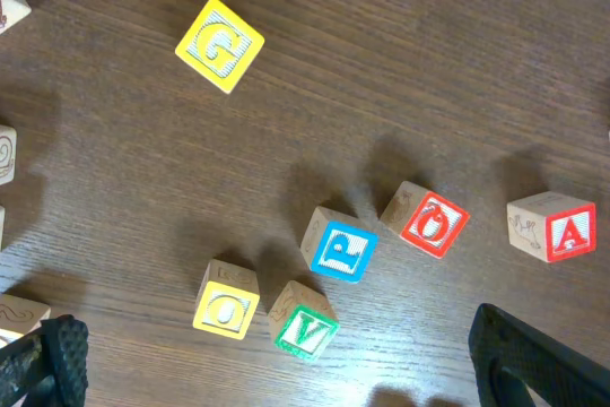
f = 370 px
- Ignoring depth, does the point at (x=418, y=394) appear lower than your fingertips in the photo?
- yes
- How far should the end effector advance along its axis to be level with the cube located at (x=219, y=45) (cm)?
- 11.2 centimeters
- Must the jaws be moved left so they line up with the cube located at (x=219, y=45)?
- yes
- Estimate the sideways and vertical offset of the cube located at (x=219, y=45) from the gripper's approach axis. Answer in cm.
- left 2.1 centimeters and up 6.4 centimeters
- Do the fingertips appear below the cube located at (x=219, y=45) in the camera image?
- yes
